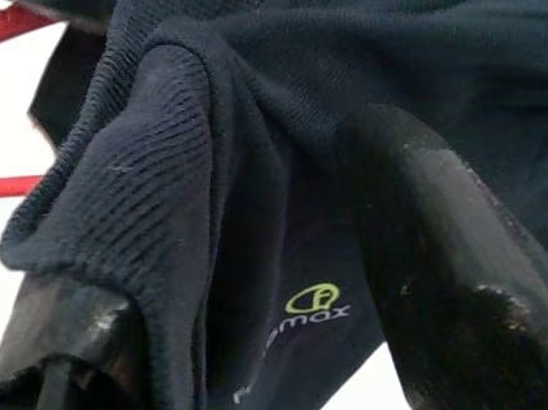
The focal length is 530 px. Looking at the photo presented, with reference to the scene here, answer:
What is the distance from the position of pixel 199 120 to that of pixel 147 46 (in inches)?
0.98

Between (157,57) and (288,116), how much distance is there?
0.031m

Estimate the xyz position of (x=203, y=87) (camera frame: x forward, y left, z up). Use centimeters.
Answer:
(7.6, 1.0, 1.7)

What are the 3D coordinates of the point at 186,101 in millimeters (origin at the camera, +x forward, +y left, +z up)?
(71, 12, 14)

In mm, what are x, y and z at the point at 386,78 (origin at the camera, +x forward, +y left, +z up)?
(110, -23, 27)

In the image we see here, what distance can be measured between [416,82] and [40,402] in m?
0.092

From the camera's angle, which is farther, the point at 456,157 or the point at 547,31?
the point at 547,31

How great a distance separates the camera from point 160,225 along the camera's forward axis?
60 millimetres

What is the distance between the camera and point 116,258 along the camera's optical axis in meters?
0.059

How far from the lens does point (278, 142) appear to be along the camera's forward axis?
103mm

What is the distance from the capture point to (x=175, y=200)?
0.062 m

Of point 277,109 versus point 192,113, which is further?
point 277,109

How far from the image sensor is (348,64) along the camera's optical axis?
106 millimetres

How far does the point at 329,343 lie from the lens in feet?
0.707

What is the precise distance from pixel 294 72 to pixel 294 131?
12mm

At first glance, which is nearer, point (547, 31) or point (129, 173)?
point (129, 173)

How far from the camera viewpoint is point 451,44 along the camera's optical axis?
10.8 centimetres

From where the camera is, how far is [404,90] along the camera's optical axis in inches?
4.44

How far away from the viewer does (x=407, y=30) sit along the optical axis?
105 millimetres

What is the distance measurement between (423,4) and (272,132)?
42 millimetres

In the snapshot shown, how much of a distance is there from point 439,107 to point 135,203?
82mm
